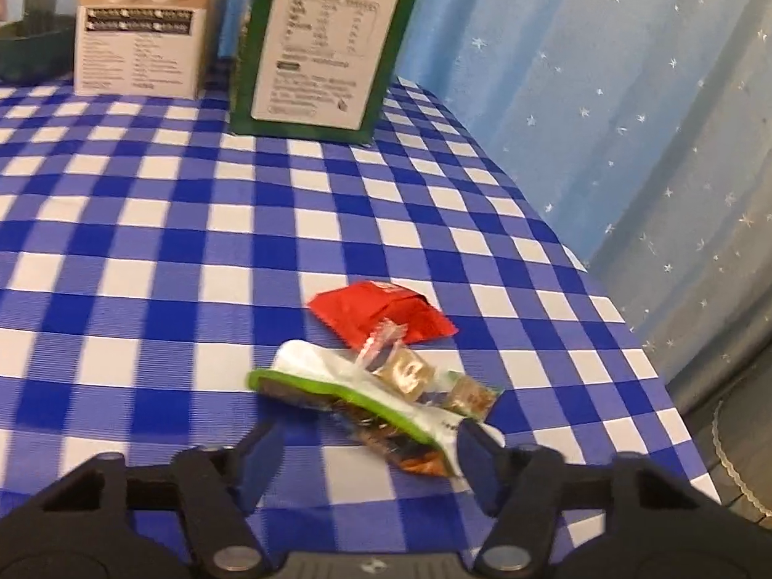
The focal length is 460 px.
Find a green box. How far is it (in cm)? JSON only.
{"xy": [323, 29], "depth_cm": 30.0}
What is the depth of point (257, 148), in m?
0.34
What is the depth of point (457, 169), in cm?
41.1
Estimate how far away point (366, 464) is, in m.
0.19
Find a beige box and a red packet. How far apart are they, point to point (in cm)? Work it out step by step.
Beige box: pixel (145, 17), depth ≈ 31.4 cm
Red packet: pixel (381, 312), depth ≈ 22.2 cm
Offset in the image plane ≈ 33.9 cm
Depth offset = 31.4 - 22.2 = 9.2 cm
Straight-line distance = √(offset in the image plane² + depth offset²) = √(33.9² + 9.2²) = 35.1 cm
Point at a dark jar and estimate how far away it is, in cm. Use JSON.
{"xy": [31, 32], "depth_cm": 31.4}
